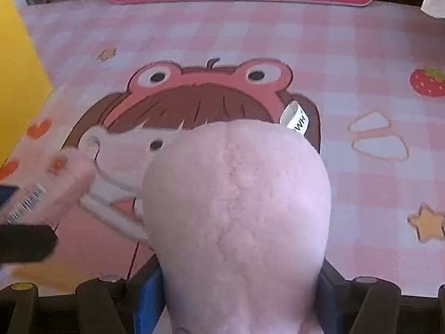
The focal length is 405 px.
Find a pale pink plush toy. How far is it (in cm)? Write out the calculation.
Location: (239, 217)
Opposite edges: (153, 247), (326, 247)
Size in pixels = 326 - 153 = 173 px
Physical size ≈ 5.4 cm
Depth = focal length * physical size / size in pixels = 405 * 5.4 / 173 = 12.6 cm
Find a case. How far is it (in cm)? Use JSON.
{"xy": [55, 195], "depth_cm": 17.0}
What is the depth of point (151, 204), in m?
0.132
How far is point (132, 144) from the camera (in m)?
0.297
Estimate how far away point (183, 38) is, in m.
0.387
